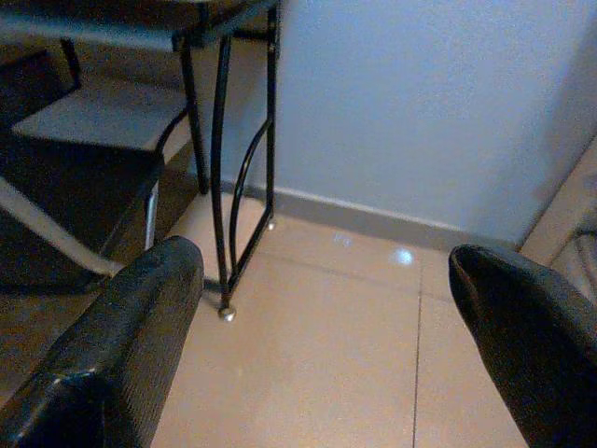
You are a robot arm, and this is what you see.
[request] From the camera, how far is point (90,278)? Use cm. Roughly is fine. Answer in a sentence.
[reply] The estimated depth of point (90,278) from the camera is 49 centimetres.
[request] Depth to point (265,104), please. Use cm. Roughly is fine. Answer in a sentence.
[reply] In camera coordinates, point (265,104) has a depth of 93 centimetres.
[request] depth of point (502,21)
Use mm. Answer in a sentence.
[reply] Point (502,21) lies at roughly 708 millimetres from the camera.
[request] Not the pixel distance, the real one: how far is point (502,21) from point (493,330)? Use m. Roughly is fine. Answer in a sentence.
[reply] The segment joining point (502,21) and point (493,330) has a length of 0.82 metres.
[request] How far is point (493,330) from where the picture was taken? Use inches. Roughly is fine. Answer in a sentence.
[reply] Seen from the camera, point (493,330) lies at a depth of 3 inches.
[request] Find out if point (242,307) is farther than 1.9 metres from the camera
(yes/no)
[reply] no
